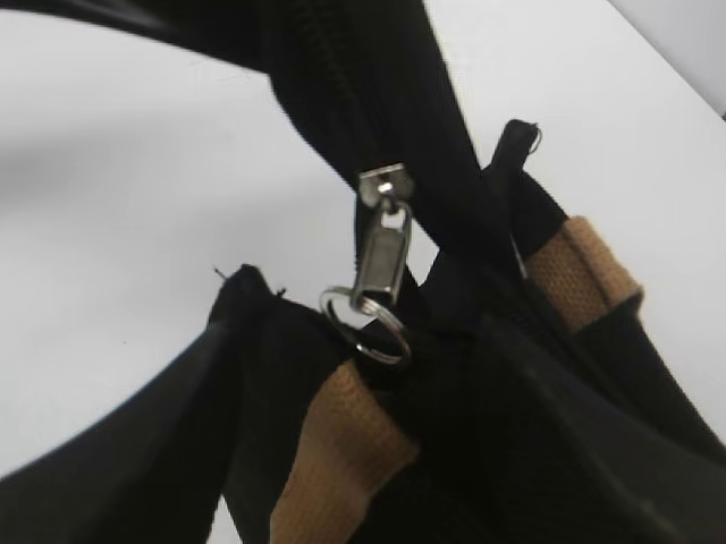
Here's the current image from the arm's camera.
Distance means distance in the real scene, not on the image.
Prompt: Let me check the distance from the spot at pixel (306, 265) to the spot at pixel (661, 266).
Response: 21.9 centimetres

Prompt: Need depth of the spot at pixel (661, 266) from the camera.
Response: 34.7 centimetres

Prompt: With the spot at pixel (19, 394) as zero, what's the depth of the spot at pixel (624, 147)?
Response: 9.4 centimetres

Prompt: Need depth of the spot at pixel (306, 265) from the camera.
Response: 33.1 centimetres

